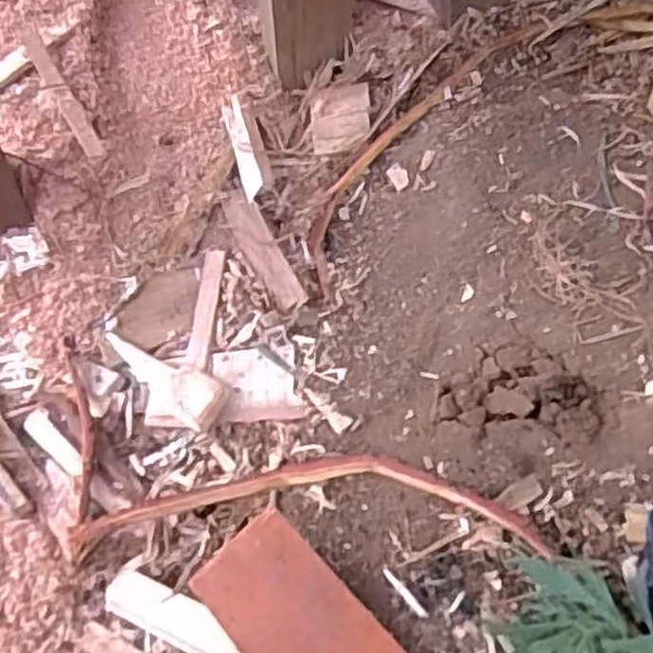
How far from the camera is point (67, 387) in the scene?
879mm

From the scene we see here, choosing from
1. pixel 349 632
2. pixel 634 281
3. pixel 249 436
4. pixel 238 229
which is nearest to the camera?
pixel 349 632

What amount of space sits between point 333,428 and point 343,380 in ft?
0.166

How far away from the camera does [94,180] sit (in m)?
0.931

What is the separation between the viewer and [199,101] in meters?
0.936

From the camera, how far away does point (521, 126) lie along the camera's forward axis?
83.3cm

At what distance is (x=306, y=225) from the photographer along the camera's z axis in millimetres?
890

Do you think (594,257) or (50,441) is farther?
(50,441)

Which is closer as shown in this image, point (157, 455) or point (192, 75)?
point (157, 455)

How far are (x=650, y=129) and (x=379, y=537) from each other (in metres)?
0.508

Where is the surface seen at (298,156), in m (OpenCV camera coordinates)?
(-0.034, -0.216, 0.912)

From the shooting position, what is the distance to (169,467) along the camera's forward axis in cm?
83.5

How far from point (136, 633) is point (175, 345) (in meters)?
0.282

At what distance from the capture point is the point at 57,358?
0.882m

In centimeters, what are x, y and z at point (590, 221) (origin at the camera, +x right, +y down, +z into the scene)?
(27.5, -11.2, 76.2)

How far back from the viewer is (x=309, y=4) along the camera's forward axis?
0.844 metres

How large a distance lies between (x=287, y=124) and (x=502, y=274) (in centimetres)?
33.9

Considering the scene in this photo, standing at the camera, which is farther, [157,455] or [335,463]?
[157,455]

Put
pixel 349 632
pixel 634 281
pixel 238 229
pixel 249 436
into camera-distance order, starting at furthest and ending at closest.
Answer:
pixel 238 229
pixel 249 436
pixel 634 281
pixel 349 632

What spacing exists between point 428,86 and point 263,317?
1.120ft

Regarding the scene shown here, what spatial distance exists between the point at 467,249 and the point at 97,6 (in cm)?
60.5

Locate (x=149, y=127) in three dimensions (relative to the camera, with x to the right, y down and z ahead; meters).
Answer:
(-0.230, -0.263, 0.952)

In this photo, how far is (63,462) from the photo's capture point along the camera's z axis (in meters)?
0.860
